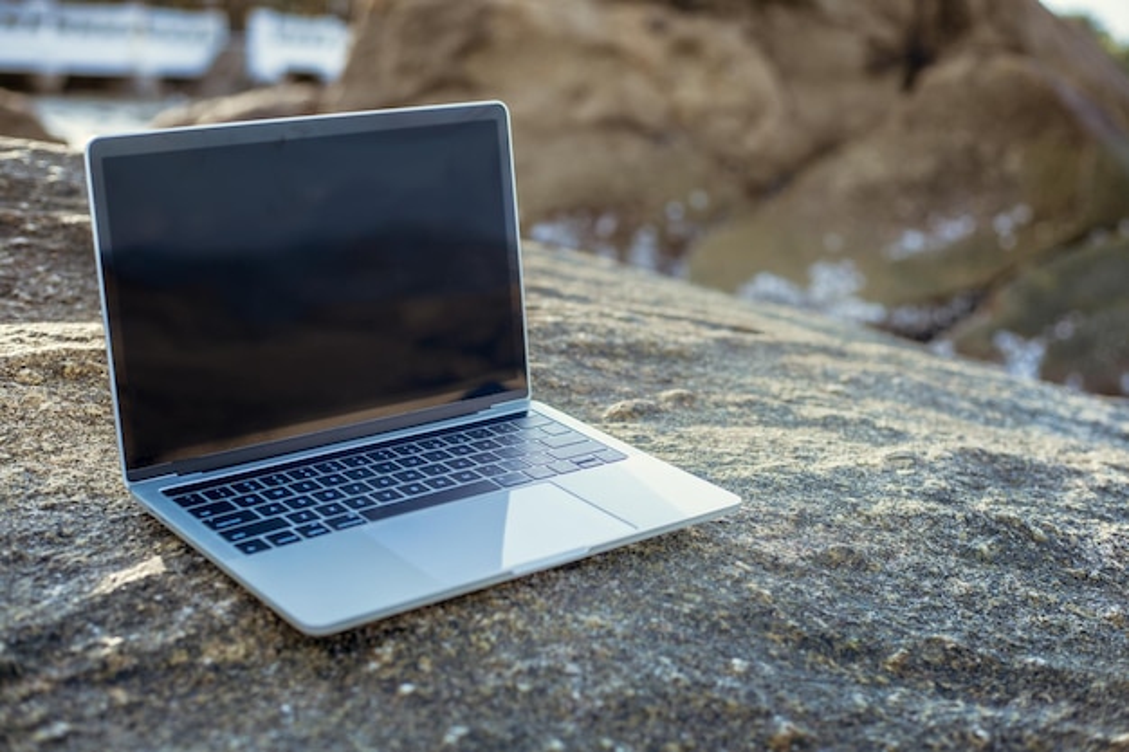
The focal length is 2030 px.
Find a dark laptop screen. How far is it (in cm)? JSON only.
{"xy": [309, 282], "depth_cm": 128.7}
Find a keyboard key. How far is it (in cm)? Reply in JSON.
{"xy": [430, 500], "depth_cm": 121.0}
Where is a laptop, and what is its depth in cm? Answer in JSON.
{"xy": [347, 363], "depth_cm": 130.0}
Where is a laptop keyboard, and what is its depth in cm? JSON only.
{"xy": [385, 482], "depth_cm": 123.0}
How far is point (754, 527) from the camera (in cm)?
130.0
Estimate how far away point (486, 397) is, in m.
1.359
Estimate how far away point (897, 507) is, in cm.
137.0
